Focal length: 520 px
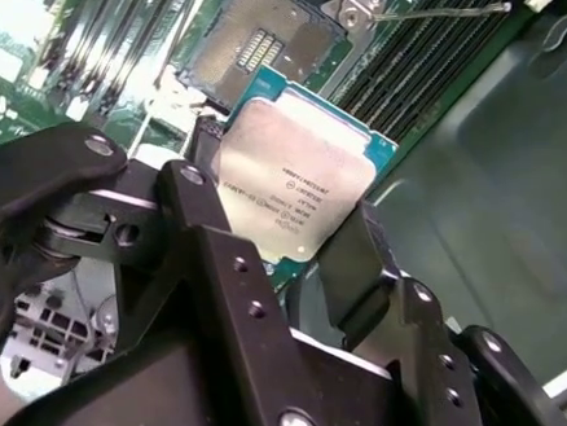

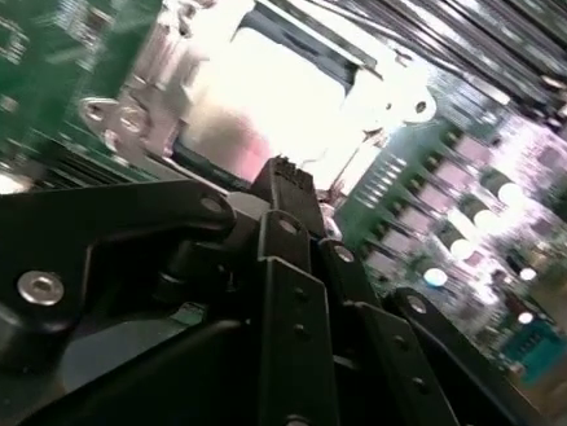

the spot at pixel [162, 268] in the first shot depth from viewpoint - 10 centimetres
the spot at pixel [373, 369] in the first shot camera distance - 10 centimetres
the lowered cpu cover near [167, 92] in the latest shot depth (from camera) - 16 centimetres
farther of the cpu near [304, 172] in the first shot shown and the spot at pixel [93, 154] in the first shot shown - The cpu near [304, 172] in the first shot shown
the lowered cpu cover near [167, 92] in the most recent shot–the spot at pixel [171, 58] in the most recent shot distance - 1 centimetre
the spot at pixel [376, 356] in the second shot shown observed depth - 9 centimetres
